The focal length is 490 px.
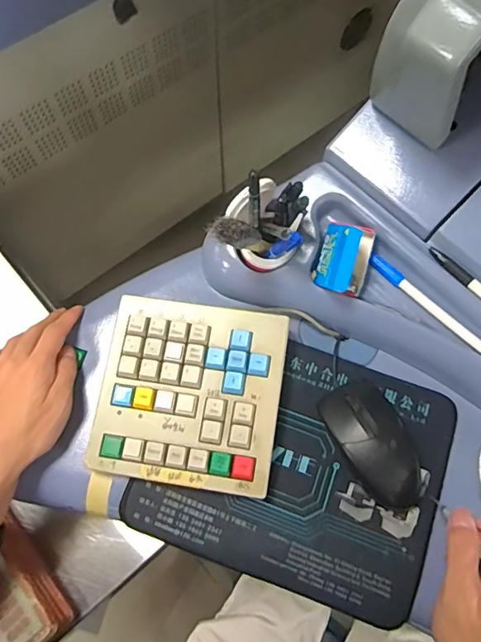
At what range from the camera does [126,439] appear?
41.9 cm

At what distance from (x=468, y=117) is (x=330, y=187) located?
126 mm

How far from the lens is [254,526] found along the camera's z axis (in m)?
0.42

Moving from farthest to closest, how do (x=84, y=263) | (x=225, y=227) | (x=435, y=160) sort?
(x=84, y=263)
(x=435, y=160)
(x=225, y=227)

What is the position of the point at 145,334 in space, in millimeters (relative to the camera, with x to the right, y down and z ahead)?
(-84, 12, 437)

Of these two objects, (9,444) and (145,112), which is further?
(145,112)

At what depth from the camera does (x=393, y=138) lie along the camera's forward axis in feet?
1.44

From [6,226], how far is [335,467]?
0.71m

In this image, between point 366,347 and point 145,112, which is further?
point 145,112

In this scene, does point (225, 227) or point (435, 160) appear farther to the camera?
point (435, 160)

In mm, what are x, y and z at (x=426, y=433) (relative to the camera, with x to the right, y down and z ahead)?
(165, 100, 437)

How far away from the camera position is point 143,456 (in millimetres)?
413

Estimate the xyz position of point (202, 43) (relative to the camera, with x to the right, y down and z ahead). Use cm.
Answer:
(-6.5, -47.0, 83.4)

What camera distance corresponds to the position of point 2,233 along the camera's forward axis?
33.91 inches

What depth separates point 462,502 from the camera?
42.5 cm

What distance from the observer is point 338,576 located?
0.41 metres

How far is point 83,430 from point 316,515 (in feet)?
0.72

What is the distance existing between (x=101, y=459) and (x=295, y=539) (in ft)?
0.58

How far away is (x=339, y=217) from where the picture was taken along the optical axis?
458 mm

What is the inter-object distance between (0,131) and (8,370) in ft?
1.51

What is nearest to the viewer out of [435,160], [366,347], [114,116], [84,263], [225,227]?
[225,227]

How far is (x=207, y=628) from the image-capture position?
1.885 ft

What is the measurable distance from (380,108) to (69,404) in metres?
0.38
